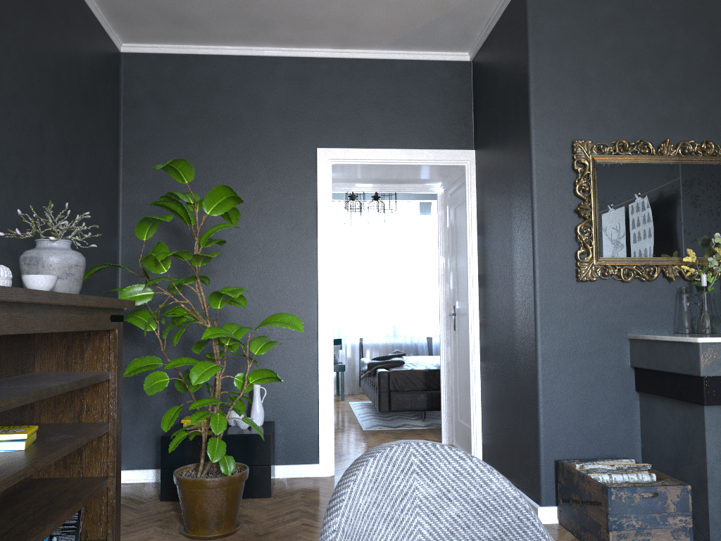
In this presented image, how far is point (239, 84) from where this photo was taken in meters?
4.42

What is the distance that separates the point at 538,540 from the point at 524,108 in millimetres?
2755

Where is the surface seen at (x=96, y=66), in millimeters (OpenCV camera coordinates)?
(-1629, -1317, 3846)

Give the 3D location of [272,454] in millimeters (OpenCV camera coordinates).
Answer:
(-548, 1080, 3870)

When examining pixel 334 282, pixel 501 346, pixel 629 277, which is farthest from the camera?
pixel 334 282

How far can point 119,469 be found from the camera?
2.85m

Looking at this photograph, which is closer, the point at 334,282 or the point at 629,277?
the point at 629,277

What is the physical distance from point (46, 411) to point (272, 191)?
84.0 inches

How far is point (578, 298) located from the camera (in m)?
3.36

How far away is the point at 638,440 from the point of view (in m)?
3.34

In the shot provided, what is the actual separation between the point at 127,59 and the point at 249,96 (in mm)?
876

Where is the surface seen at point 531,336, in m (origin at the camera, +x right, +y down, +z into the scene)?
(0.93, 0.30, 3.40)

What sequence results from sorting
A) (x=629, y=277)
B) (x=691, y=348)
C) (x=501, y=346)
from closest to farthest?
(x=691, y=348)
(x=629, y=277)
(x=501, y=346)

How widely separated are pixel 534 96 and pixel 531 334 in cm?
130

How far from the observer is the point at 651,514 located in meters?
2.72

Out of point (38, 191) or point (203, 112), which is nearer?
point (38, 191)

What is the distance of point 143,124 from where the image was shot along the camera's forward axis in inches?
171

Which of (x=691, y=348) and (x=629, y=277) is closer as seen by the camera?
(x=691, y=348)

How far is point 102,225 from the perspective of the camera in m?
3.95

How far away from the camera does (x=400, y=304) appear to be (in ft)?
29.5

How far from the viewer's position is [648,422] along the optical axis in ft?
10.7

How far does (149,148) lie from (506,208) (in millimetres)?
2458

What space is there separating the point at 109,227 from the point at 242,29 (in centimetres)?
158
